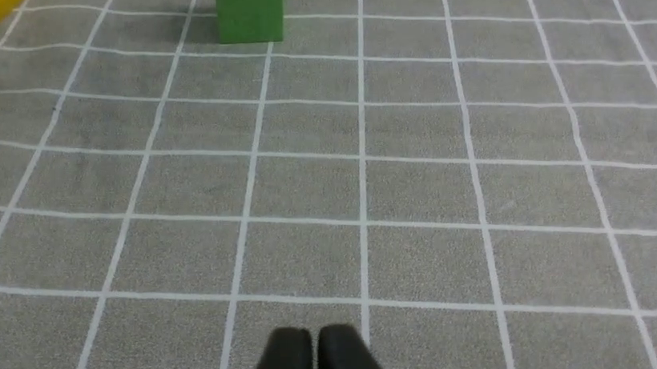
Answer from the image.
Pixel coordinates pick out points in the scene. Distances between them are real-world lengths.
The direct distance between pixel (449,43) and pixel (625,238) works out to 15.0 cm.
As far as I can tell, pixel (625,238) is 29.7 cm from the camera.
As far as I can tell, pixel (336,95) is 36.1 cm from the camera.
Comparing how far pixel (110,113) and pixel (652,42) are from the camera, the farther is pixel (652,42).
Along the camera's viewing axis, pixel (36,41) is 38.8 cm out.
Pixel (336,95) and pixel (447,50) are 7.3 cm apart.
